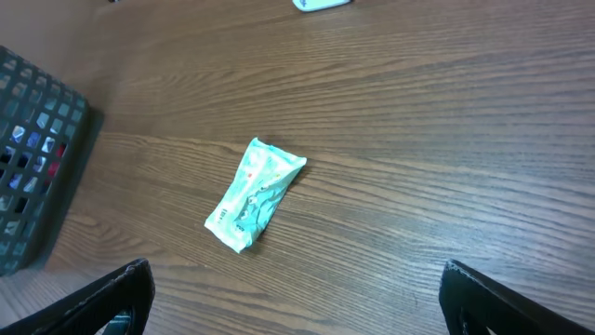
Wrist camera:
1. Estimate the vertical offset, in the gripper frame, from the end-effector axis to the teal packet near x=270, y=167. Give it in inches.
Down by 2.7 in
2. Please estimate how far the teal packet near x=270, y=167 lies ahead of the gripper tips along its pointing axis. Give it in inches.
9.1 in
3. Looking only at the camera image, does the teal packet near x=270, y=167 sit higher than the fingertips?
Yes
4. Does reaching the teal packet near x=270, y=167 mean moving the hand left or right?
Left
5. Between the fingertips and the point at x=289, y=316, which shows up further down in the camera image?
The point at x=289, y=316
